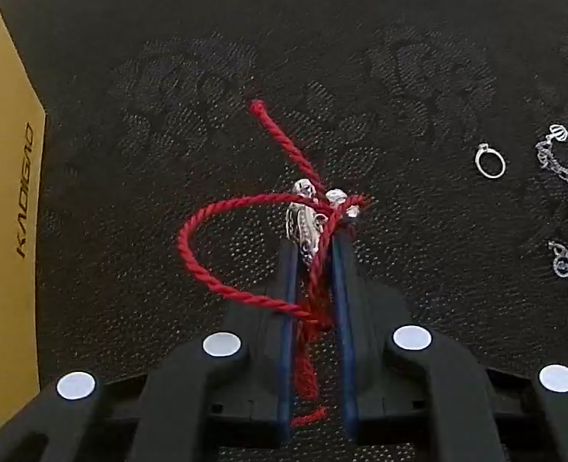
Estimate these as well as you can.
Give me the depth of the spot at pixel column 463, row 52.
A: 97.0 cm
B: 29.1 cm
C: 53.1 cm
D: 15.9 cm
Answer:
B
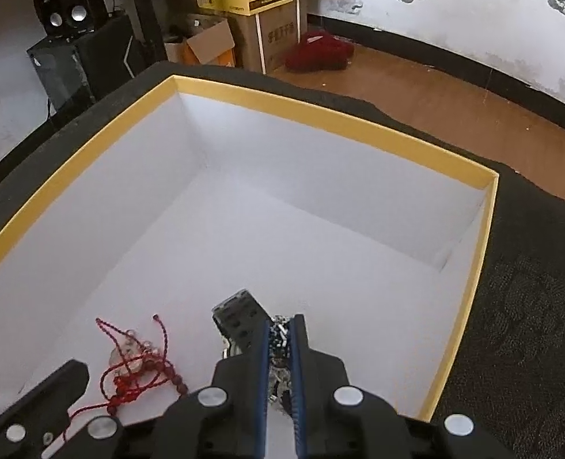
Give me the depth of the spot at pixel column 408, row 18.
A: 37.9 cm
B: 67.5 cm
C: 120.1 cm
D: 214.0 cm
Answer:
C
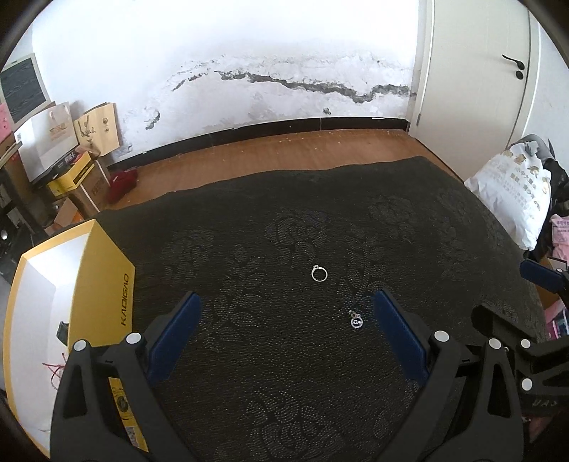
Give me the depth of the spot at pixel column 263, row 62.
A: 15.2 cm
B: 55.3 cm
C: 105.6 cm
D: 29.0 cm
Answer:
C
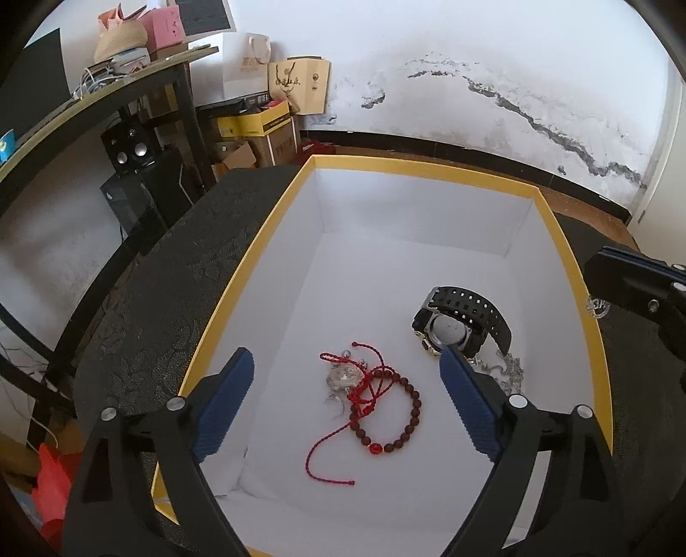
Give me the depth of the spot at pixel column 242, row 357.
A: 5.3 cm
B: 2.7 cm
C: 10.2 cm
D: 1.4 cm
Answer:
C
